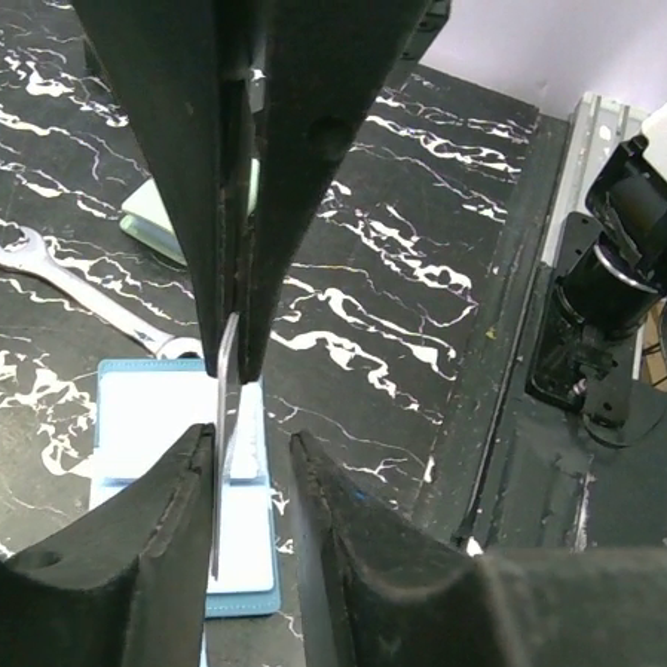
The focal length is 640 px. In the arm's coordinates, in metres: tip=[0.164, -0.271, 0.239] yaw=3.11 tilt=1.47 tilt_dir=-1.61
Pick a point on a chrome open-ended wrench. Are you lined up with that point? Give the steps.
Chrome open-ended wrench: pixel (24, 256)
Where the gripper would land, going straight down: (195, 633)
Gap right in the picture ≈ -0.136 m
Gap up in the picture ≈ 0.245 m
Picture right, in the arm's axes = (cos(yaw), sin(yaw)) = (cos(3.11), sin(3.11)) = (-1.000, 0.032)
Picture up, in the arm's axes = (-sin(yaw), cos(yaw)) = (-0.032, -1.000)
Move = gap right × picture right + gap up × picture up = -0.136 × (-1.000, 0.032) + 0.245 × (-0.032, -1.000) = (0.128, -0.249) m
New position = tip + move = (0.164, -0.271) + (0.128, -0.249) = (0.292, -0.520) m
Distance to move = √(0.128² + (-0.249)²) = 0.280 m
Lined up (within 0.02 m)? 0.280 ≥ 0.02, so no
